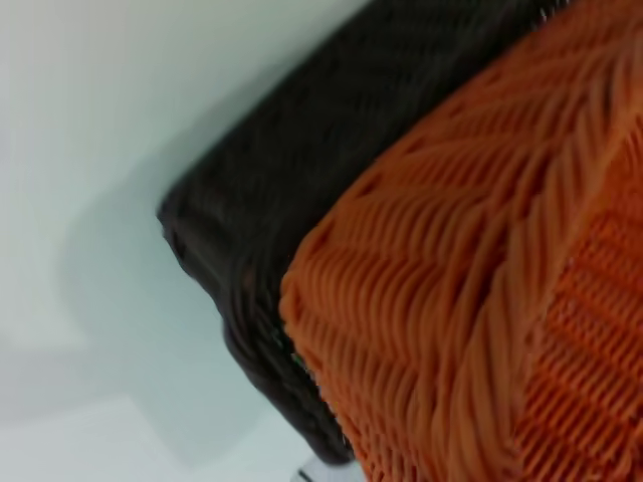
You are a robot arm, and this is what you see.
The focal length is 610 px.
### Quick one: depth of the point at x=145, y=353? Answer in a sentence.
Along the camera's viewing axis, the point at x=145, y=353 is 29.9 cm out.

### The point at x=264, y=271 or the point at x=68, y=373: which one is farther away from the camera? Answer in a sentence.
Between the point at x=264, y=271 and the point at x=68, y=373, the object deeper in the scene is the point at x=68, y=373.

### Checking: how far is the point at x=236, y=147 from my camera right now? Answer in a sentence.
The point at x=236, y=147 is at a depth of 26.2 cm.

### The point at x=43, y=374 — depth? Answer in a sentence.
The camera sees the point at x=43, y=374 at a depth of 26.5 cm.

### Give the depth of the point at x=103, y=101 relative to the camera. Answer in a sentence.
The z-distance from the camera to the point at x=103, y=101 is 23.4 cm.

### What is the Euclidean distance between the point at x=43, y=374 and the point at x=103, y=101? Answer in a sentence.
From the point at x=43, y=374 to the point at x=103, y=101 it is 12.1 cm.

